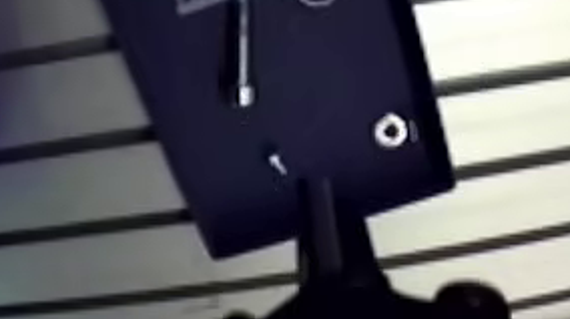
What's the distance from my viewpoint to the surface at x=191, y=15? 34.3 cm
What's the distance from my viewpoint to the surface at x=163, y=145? 34.9 cm
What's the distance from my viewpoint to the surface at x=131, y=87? 36.5 cm
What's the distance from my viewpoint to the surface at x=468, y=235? 41.8 cm
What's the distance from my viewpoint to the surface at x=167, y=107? 36.4 cm
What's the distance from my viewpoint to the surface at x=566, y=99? 38.3 cm
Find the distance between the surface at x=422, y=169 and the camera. 38.5 cm
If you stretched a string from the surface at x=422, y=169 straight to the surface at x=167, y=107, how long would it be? 13.0 cm
